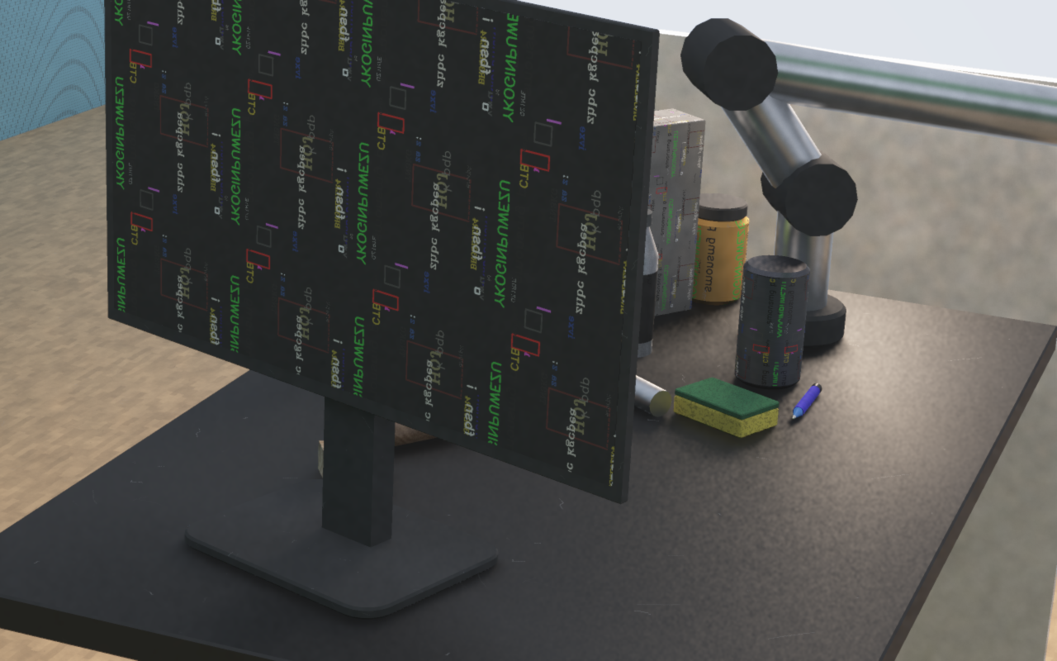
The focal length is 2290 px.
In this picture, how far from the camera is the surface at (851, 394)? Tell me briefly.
Roughly 227 cm.

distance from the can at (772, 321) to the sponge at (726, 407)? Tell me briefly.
Looks like 14 cm.

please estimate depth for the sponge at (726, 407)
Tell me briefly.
215 cm from the camera.

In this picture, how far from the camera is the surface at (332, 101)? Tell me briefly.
Estimated at 175 cm.

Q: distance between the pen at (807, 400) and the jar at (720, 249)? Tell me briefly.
approx 32 cm

